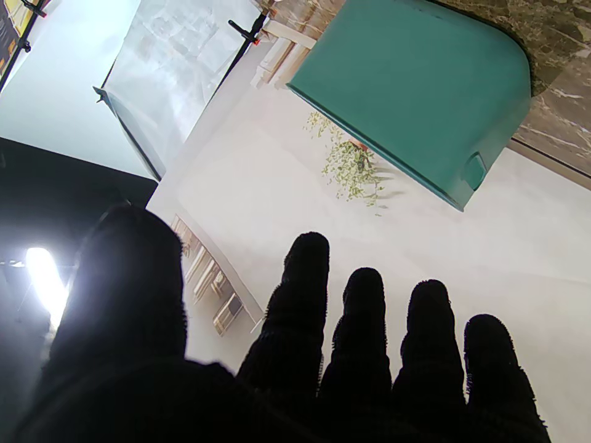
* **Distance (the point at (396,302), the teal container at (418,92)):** 46 cm
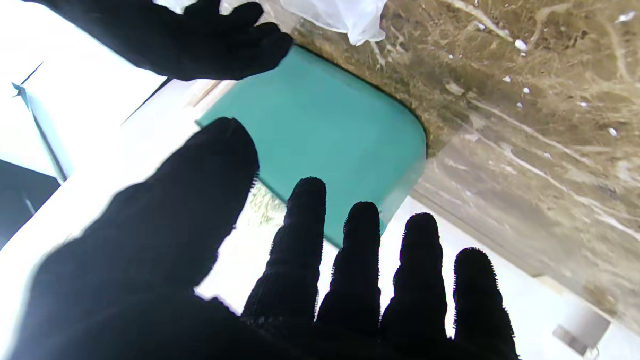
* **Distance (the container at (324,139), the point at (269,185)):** 7 cm
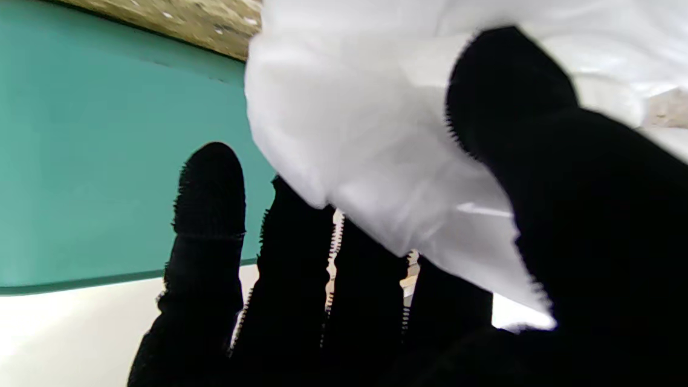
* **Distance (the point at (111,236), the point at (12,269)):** 4 cm
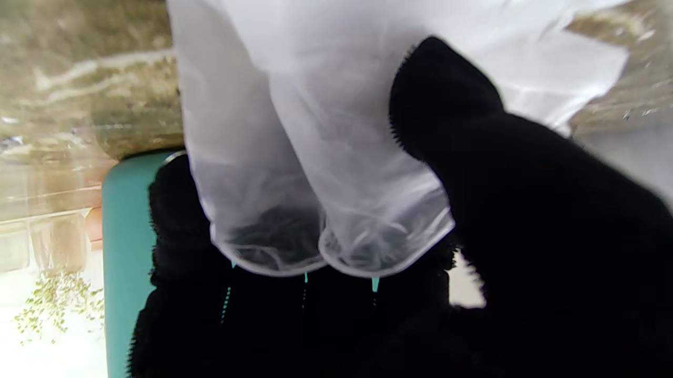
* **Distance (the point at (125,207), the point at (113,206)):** 1 cm
